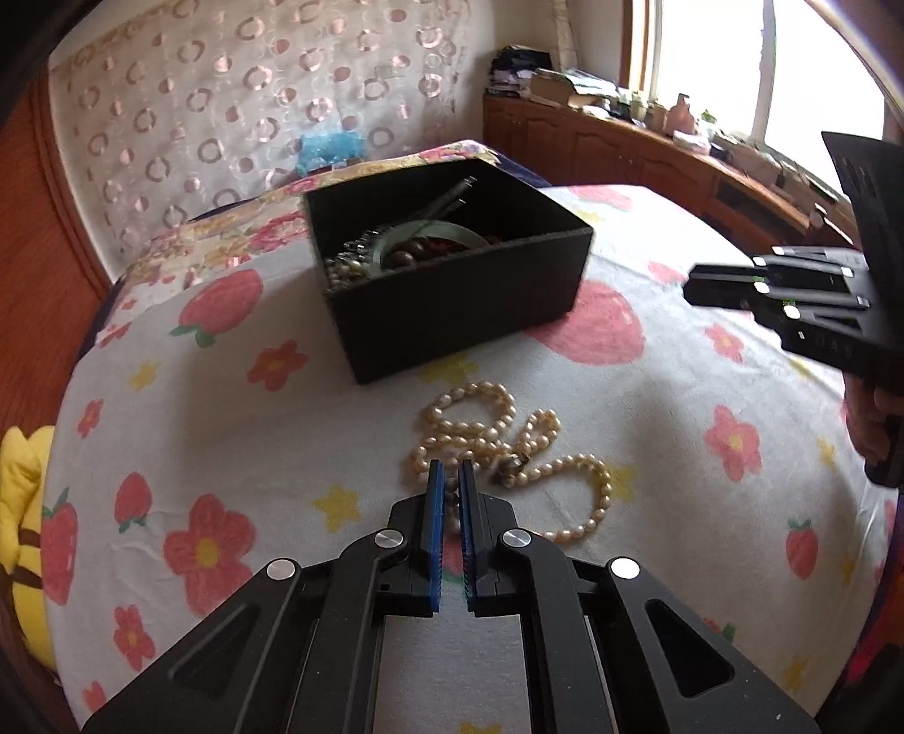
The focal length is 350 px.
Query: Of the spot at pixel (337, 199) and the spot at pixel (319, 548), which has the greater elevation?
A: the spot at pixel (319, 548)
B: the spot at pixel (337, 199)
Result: B: the spot at pixel (337, 199)
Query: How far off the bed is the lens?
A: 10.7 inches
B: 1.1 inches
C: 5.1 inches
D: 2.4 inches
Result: C: 5.1 inches
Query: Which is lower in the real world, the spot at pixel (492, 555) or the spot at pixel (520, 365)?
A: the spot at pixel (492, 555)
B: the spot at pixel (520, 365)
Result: B: the spot at pixel (520, 365)
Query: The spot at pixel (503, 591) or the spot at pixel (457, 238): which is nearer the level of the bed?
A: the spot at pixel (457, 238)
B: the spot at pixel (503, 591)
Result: A: the spot at pixel (457, 238)
